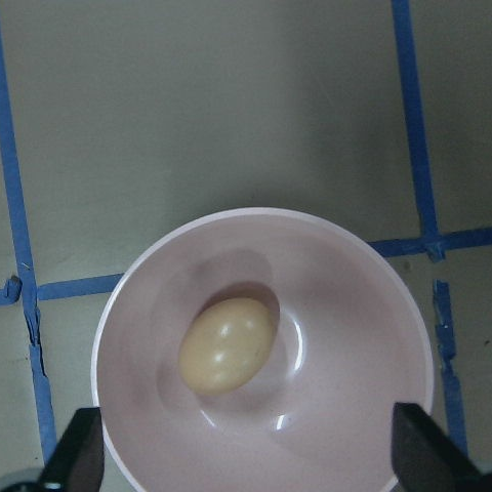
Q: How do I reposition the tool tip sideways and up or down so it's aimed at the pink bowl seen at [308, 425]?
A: right 43 millimetres / down 50 millimetres
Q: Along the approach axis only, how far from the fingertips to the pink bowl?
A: 94 millimetres
